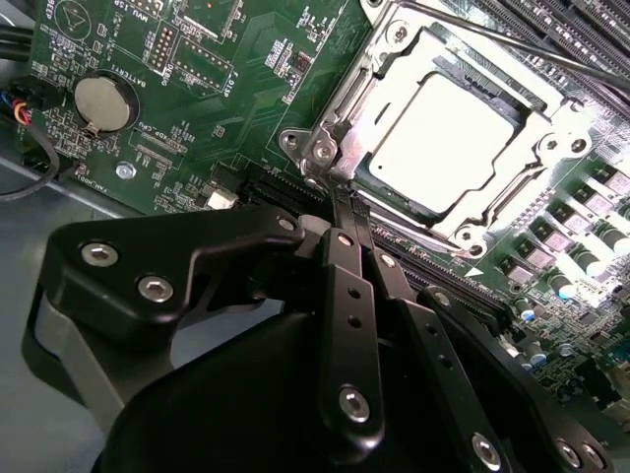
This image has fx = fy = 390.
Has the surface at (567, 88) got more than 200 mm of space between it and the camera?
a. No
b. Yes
a. No
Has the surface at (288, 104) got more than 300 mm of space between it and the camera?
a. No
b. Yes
a. No
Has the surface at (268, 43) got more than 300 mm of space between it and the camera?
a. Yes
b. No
b. No
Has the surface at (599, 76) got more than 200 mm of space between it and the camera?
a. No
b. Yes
a. No
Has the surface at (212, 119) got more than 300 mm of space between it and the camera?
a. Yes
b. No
b. No
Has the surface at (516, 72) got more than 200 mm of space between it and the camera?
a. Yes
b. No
b. No
